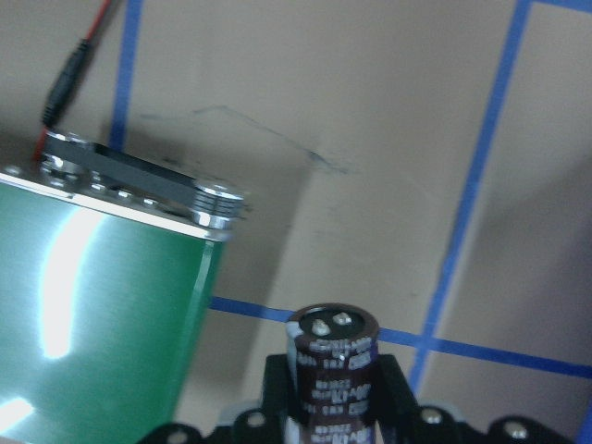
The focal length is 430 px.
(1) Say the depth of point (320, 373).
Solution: 131 millimeters.
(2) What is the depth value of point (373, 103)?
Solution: 276 millimeters.
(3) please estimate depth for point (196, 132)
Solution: 281 millimeters.
